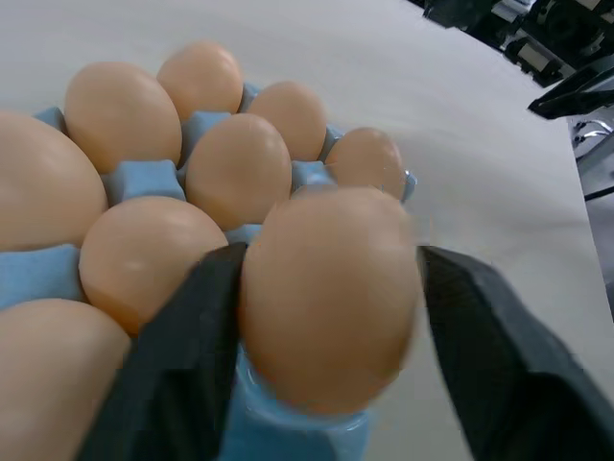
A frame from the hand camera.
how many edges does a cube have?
a cube has 12 edges.
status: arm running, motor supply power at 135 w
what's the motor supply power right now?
the motor supply power is at 135 w.
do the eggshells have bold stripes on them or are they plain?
they're plain, with no stripes on the shells.
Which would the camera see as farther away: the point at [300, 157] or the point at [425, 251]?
The point at [300, 157]
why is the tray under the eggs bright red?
the tray isn't red, it's blue.
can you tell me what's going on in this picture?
a dark two-fingered gripper is holding a brown egg over a blue tray of more brown eggs on a pale surface.
